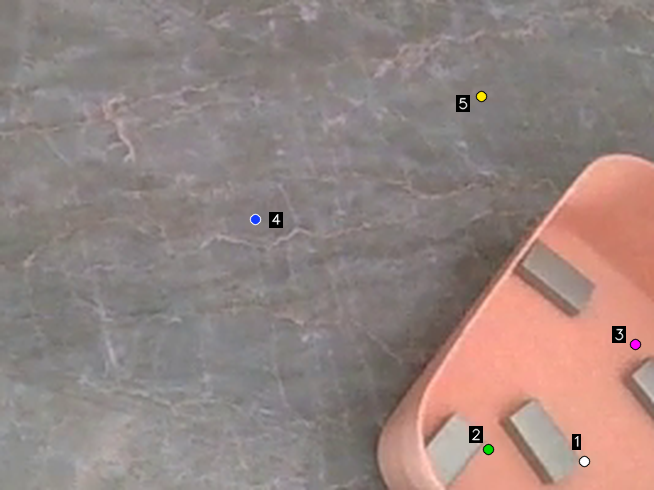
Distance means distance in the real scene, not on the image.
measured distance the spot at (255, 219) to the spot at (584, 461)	128 mm.
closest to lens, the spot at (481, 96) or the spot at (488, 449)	The spot at (488, 449).
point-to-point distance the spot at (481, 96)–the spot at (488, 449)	127 mm.
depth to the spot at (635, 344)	337 mm.
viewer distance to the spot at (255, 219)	307 mm.
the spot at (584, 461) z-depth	315 mm.
